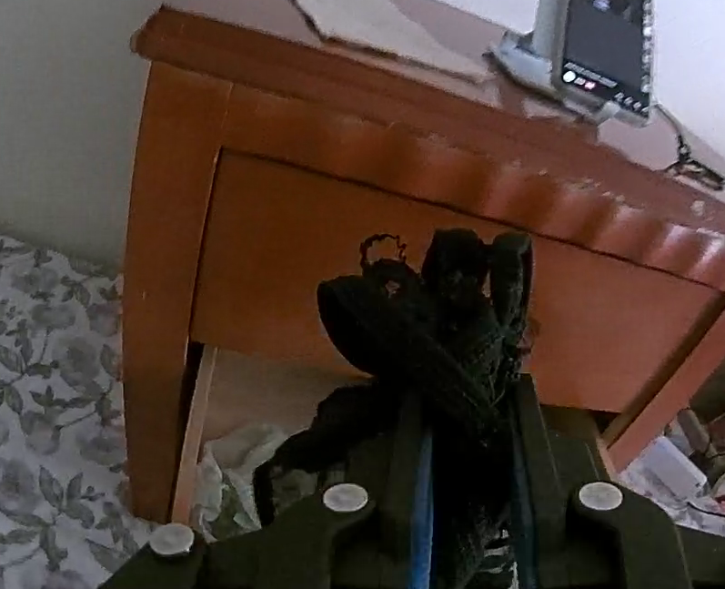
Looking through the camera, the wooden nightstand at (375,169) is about 29.4 cm away.
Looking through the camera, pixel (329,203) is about 31.1 cm away.
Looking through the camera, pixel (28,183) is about 69.2 cm away.
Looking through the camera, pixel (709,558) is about 6.6 cm away.
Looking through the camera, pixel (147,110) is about 26.2 cm away.
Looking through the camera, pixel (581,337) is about 38.8 cm away.
